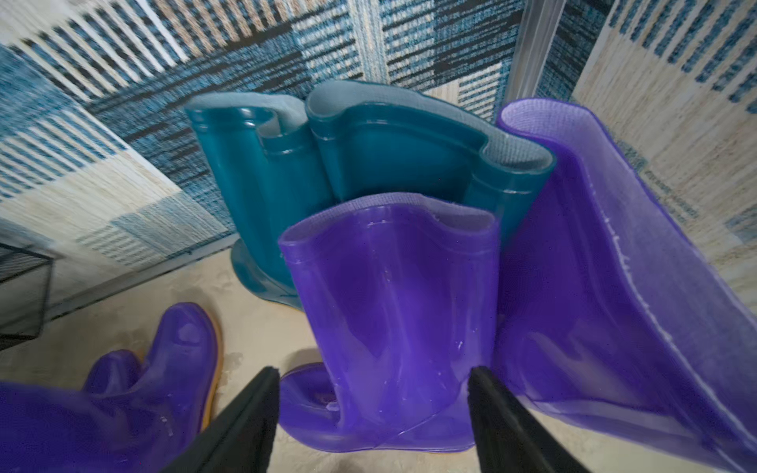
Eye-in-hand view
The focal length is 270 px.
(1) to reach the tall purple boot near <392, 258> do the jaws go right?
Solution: Yes
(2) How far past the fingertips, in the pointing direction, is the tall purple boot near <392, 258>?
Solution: 99mm from the fingertips.
